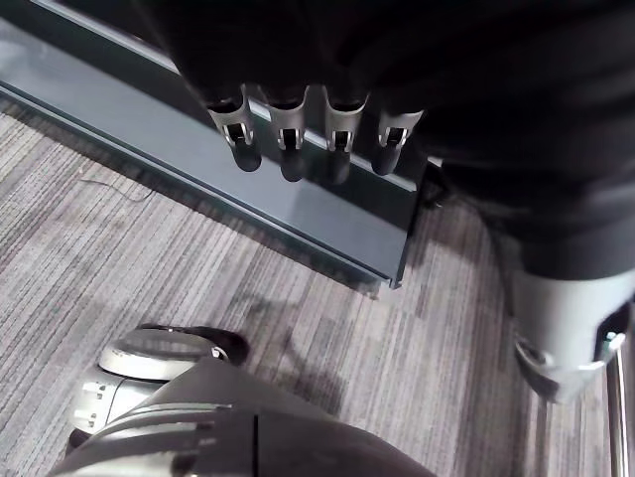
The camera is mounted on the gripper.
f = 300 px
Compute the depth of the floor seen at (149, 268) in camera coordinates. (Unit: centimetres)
54 cm
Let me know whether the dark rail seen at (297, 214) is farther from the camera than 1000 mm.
no
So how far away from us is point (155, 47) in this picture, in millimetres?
501 mm
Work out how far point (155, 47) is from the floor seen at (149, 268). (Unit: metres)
0.37 m
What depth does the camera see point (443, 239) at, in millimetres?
770 mm
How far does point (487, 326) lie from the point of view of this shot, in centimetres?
73 cm
